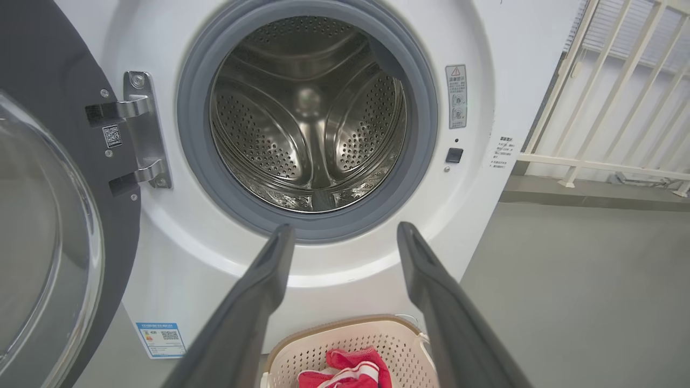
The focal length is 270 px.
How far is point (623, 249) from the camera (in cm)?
142.6
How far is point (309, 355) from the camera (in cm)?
49.3
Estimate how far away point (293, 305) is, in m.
0.467
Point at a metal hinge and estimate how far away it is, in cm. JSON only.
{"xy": [135, 109], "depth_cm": 29.0}
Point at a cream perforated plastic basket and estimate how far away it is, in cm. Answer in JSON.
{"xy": [384, 332], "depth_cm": 51.5}
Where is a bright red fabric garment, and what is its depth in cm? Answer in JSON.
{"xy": [363, 373], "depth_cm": 43.5}
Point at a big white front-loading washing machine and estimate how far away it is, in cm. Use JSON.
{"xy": [207, 73], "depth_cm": 30.1}
